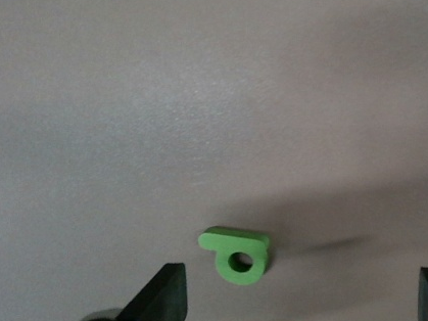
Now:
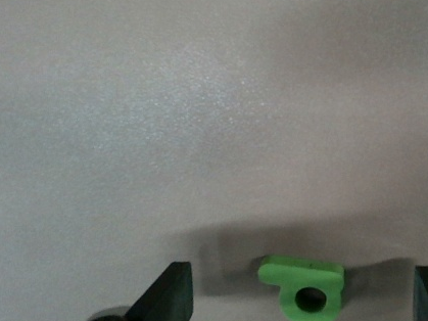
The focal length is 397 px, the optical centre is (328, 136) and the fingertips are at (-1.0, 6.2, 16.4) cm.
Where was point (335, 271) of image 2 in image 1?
[259, 239]
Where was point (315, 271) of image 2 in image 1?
[243, 239]
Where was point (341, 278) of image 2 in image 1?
[264, 244]
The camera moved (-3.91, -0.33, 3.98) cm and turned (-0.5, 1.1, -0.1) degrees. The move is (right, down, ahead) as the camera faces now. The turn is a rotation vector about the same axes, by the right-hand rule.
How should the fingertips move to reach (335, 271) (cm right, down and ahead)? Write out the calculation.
Same point in image 1: (259, 239)
Lens distortion: small
With the camera's turn undone = (259, 239) rotated by (0.5, -1.1, 0.1) degrees = (251, 236)
Shift in x = 251 − 335 = -84 px
Pixels from centre = 251 − 328 = -77 px
Depth = (focal length × move right − pixels from centre × move ahead) ÷ shift = (397 × (-3.91) − (-77) × 3.98) ÷ (-84) = (-1552.27 − (-306.46)) ÷ (-84) = -1245.81 ÷ (-84) = 14.8 cm
Right of the camera = (x − centre x) × depth ÷ focal length = (335 − 328) × 14.8 ÷ 397 = 0.3 cm
Down from the camera = (y − centre y) × depth ÷ focal length = (271 − 136) × 14.8 ÷ 397 = 5.0 cm
Offset = (right, down, depth) − fingertips = (0.3, 5.0, 14.8) − (-1.0, 6.2, 16.4) = (1.3, -1.2, -1.6) cm
Between the fingers? maybe
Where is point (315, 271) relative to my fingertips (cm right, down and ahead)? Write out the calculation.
Same point in image 1: (243, 239)
Lens distortion: small
With the camera's turn undone = (243, 239) rotated by (0.5, -1.1, 0.1) degrees = (235, 236)
Shift in x = 235 − 315 = -80 px
Pixels from centre = 235 − 328 = -93 px
Depth = (focal length × move right − pixels from centre × move ahead) ÷ shift = (397 × (-3.91) − (-93) × 3.98) ÷ (-80) = (-1552.27 − (-370.14)) ÷ (-80) = -1182.13 ÷ (-80) = 14.8 cm
Right of the camera = (x − centre x) × depth ÷ focal length = (315 − 328) × 14.8 ÷ 397 = -0.5 cm
Down from the camera = (y − centre y) × depth ÷ focal length = (271 − 136) × 14.8 ÷ 397 = 5.0 cm
Offset = (right, down, depth) − fingertips = (-0.5, 5.0, 14.8) − (-1.0, 6.2, 16.4) = (0.5, -1.2, -1.6) cm
Between the fingers? maybe
